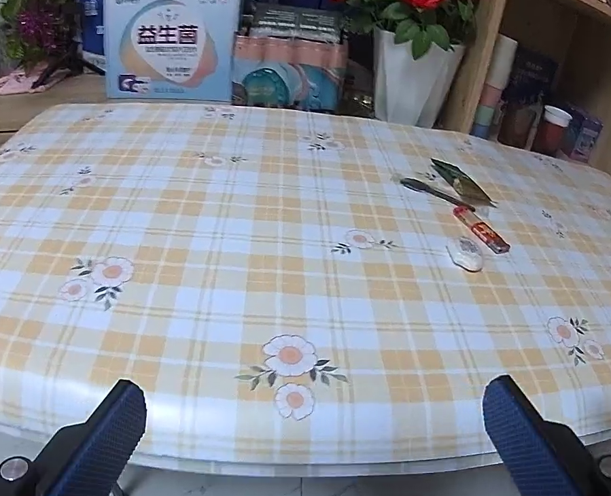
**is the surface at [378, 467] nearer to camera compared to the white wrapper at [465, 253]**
Yes

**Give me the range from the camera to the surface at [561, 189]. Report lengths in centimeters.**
The camera is 63.0 centimeters from the surface at [561, 189].

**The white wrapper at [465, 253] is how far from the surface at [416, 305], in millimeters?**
approx 104 millimeters

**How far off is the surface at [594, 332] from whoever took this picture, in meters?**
It's about 0.354 meters away.

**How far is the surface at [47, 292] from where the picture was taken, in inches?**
The camera is 12.2 inches from the surface at [47, 292].

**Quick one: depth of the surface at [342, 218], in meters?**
I'd say 0.449 meters.

